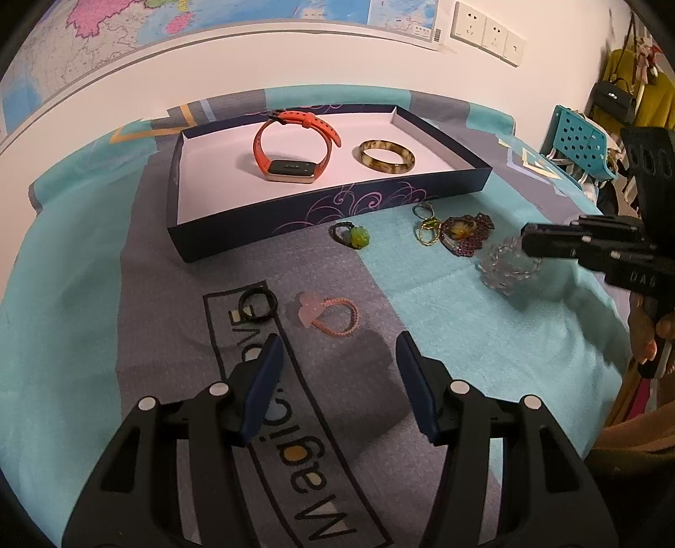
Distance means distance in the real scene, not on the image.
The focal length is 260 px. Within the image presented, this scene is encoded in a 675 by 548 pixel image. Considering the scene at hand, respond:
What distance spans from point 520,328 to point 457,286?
0.057 m

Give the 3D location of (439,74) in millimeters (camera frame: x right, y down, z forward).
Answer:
(195, -386, 368)

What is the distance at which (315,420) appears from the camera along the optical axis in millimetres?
106

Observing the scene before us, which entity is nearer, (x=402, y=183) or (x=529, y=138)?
(x=402, y=183)

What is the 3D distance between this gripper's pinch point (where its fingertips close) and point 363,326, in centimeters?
1.8

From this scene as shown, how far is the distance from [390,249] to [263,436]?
0.461 ft

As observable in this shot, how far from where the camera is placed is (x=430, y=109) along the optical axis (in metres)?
0.407

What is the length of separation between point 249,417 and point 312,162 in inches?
9.06

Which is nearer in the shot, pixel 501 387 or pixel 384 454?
pixel 384 454

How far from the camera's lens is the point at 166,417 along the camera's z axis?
0.198 feet

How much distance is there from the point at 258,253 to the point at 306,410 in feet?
0.335

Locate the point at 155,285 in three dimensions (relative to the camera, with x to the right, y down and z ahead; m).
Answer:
(-0.120, 0.008, 0.139)

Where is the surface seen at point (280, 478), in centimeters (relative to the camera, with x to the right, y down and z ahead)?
(-2.6, 9.1, 8.6)

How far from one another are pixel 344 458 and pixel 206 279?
12.8 centimetres

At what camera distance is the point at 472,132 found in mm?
386

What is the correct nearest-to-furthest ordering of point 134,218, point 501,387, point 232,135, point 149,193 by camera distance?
point 501,387
point 134,218
point 149,193
point 232,135

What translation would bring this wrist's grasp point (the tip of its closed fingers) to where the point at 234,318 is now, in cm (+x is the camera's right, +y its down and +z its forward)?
(-5.8, -0.9, 0.4)

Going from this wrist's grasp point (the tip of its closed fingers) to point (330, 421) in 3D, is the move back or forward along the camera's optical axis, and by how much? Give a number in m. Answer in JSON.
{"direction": "back", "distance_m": 0.024}

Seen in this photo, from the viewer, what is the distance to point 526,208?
246mm

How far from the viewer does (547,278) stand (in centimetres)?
17.7

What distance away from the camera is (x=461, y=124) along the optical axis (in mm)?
453

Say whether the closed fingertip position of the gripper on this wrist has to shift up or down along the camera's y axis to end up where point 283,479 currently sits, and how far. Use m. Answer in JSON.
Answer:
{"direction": "down", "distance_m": 0.057}

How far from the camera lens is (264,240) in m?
0.172

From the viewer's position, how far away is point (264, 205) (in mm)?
149

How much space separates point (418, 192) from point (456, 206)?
48 mm

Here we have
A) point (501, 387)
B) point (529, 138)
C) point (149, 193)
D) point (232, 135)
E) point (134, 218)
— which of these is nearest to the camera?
point (501, 387)

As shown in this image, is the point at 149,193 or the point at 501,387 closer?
the point at 501,387
